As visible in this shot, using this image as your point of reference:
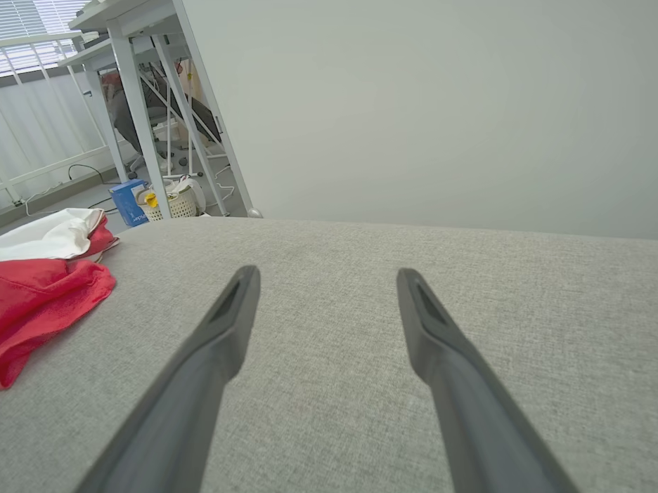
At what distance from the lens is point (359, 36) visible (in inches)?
17.47

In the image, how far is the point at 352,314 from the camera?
21.1cm

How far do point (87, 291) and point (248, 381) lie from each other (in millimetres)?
208

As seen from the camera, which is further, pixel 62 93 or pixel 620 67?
pixel 62 93

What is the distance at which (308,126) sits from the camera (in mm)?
557

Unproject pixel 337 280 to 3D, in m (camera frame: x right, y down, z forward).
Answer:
(0.005, 0.024, 0.243)

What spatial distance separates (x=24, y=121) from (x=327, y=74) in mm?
2691

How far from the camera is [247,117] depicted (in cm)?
61.5

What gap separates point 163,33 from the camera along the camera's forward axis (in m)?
1.08

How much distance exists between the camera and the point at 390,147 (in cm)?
50.4

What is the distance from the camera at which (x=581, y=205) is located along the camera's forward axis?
412 millimetres

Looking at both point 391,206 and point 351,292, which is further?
point 391,206

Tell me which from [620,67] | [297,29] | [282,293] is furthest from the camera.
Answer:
[297,29]

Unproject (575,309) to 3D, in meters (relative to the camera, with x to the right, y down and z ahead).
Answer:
(0.131, 0.034, 0.187)

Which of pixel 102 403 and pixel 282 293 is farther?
pixel 282 293

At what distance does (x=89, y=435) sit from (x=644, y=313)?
29.1 centimetres

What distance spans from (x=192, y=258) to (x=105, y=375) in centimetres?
13.6

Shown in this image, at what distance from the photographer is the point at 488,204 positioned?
47.0 centimetres

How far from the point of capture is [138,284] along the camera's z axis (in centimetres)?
29.8

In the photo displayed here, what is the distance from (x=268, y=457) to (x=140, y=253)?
11.59 inches

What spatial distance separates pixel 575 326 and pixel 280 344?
15.5cm

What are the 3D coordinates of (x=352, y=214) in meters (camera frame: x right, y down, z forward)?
(0.040, -0.056, 0.602)

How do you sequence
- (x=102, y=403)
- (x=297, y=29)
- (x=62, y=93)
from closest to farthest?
(x=102, y=403), (x=297, y=29), (x=62, y=93)
